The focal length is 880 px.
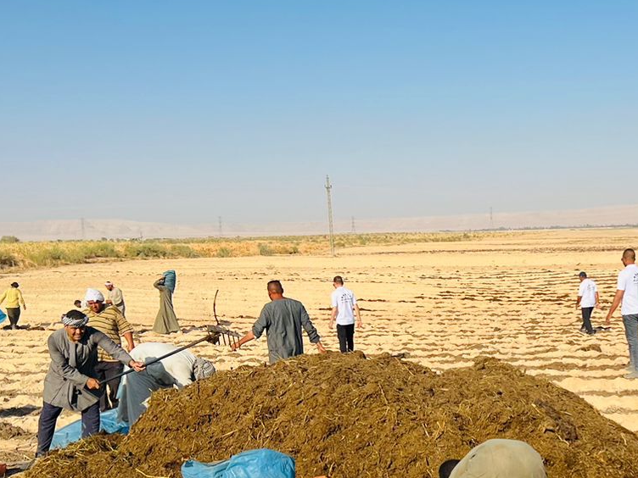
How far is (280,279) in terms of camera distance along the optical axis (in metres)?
37.0

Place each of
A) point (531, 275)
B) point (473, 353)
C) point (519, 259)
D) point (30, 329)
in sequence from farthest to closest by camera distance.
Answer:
point (519, 259) > point (531, 275) > point (30, 329) > point (473, 353)

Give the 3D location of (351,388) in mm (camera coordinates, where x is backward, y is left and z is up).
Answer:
(-6626, -249, -1141)

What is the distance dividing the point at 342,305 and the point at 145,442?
656cm

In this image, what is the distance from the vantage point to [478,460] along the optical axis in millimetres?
4836

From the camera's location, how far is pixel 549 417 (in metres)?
6.21

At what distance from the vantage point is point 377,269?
39565mm

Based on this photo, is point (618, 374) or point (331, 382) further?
point (618, 374)

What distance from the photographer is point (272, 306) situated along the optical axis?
1019 centimetres

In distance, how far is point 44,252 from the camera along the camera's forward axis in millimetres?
50712

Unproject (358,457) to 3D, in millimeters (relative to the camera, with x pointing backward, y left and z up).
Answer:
(-6092, -275, -1539)

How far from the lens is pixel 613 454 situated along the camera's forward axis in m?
5.86

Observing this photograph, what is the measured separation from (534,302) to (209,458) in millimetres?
18895

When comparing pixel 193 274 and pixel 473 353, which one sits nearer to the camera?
pixel 473 353

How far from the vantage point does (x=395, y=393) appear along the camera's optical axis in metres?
6.52

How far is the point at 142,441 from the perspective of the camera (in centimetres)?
670

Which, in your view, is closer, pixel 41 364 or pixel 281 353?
pixel 281 353

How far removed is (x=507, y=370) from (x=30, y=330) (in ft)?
51.0

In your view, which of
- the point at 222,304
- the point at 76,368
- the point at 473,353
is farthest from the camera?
the point at 222,304

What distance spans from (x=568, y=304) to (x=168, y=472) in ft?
59.5

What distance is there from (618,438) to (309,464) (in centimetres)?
240

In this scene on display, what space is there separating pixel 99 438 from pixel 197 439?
3.02 feet

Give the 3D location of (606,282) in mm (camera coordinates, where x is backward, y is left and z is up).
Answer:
(-29111, -9868, -1482)
